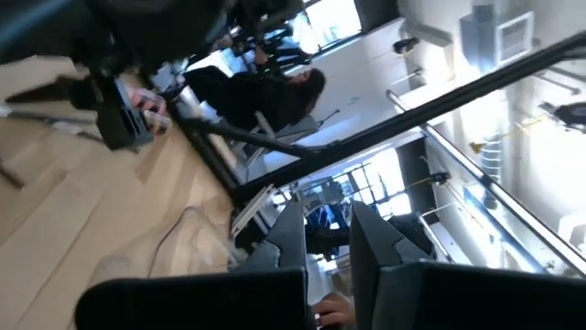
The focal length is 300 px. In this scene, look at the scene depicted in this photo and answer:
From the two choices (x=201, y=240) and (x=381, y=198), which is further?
(x=381, y=198)

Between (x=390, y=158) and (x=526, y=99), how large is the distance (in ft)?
7.079

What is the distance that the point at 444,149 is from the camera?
134.97 inches

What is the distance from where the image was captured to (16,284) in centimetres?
23.0

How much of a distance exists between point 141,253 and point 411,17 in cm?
488.5

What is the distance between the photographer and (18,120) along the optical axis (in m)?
0.286

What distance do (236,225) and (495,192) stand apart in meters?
2.826

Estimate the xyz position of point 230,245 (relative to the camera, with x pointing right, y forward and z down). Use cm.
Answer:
(-13.6, 62.4, 16.2)

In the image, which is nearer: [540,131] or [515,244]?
[540,131]

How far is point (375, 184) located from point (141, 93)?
481.5 cm

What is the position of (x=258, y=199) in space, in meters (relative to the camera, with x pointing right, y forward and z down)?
(-0.087, 0.711, 0.075)

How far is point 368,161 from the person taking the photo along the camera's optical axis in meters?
4.905

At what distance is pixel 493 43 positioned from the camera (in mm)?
2456

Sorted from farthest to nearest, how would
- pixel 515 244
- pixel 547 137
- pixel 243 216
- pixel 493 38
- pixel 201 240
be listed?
pixel 515 244 > pixel 547 137 > pixel 493 38 > pixel 243 216 > pixel 201 240

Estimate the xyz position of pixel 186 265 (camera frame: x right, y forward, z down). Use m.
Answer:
(-0.165, 0.448, 0.148)

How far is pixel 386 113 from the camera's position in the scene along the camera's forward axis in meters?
4.870

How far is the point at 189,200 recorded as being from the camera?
1.759 feet

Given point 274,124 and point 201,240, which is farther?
point 274,124

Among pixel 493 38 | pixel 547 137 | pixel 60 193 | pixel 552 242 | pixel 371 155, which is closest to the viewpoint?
pixel 60 193

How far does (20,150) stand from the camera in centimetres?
27.6

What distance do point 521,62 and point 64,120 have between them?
2.765ft

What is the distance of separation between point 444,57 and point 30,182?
426.5cm

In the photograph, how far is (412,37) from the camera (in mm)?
4367
